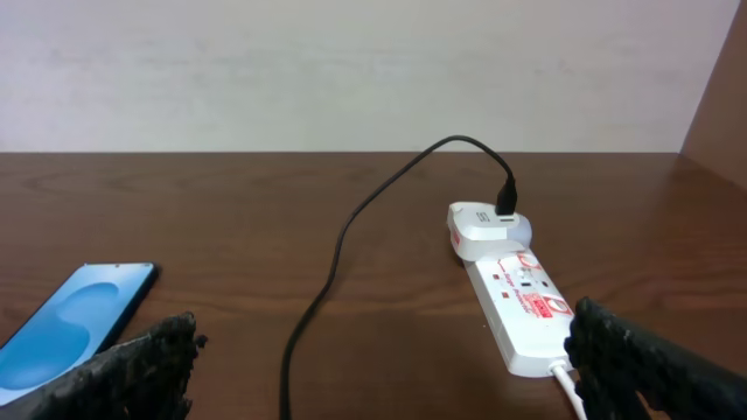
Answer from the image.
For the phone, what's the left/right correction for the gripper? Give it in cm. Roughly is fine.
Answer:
Left by 23 centimeters
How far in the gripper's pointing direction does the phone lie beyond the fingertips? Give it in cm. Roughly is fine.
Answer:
About 15 centimeters
